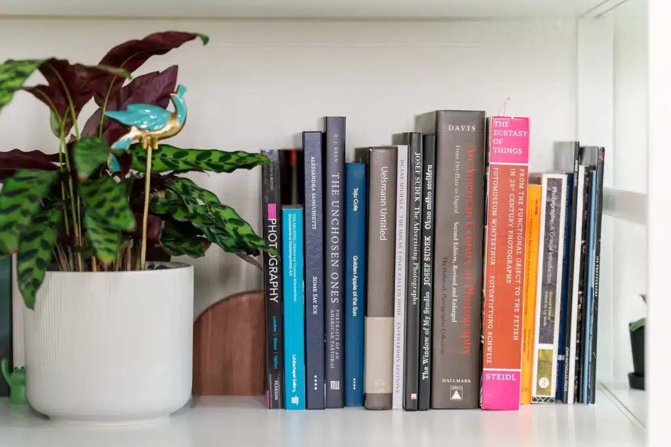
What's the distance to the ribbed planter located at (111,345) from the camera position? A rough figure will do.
Depth: 102 cm.

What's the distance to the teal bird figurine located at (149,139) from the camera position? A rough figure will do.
Depth: 102 cm.

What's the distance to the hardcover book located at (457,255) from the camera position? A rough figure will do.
Depth: 110 cm.

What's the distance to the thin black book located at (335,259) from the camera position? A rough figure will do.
Depth: 110 cm.

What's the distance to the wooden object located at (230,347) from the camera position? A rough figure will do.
Depth: 117 cm.

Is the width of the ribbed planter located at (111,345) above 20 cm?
Nope.

